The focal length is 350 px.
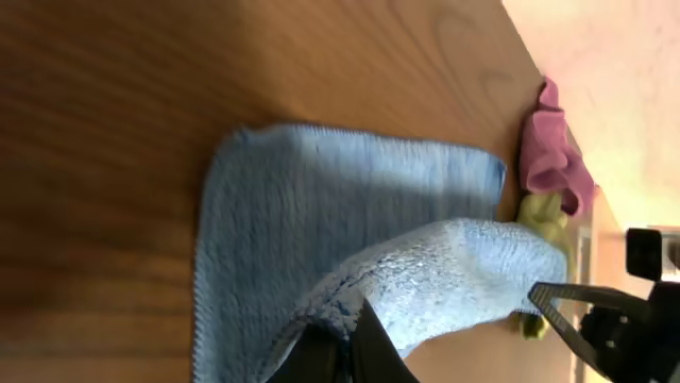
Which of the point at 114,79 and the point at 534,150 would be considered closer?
the point at 114,79

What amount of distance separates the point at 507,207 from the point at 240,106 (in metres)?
0.36

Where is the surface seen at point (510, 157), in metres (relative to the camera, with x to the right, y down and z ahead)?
(0.204, -0.042, 0.418)

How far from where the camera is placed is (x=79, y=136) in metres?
0.10

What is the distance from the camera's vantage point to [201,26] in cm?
12.8

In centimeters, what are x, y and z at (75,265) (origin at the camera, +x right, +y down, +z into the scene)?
(-7.9, 2.2, 10.2)

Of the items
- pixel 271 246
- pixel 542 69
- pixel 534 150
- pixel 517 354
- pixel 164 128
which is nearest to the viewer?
pixel 164 128

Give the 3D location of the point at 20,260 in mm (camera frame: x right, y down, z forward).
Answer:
(-87, 18, 92)

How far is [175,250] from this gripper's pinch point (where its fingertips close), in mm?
66

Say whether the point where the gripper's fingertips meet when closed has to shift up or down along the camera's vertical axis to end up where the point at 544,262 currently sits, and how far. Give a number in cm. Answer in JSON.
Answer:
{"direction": "down", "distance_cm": 2.4}

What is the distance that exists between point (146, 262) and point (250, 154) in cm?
5.5

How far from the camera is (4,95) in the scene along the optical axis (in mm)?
90

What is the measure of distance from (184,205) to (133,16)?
0.212 ft

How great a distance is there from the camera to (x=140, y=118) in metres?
0.11

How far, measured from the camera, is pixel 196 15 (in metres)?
0.13

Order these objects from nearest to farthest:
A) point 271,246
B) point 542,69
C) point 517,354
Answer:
point 271,246 < point 517,354 < point 542,69

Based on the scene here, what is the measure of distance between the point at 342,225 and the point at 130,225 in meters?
0.10

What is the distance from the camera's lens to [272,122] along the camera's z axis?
154 mm

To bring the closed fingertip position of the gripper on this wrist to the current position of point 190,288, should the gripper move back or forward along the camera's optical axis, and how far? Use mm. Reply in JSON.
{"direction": "forward", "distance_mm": 32}

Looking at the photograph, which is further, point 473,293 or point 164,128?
point 473,293

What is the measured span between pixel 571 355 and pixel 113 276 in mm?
1010

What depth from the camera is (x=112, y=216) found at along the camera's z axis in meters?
0.11

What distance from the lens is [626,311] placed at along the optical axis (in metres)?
0.26

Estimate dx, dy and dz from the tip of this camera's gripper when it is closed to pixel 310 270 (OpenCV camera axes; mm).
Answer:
(-14, 4, 73)

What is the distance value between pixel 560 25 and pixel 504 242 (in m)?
0.33

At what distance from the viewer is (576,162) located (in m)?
0.52
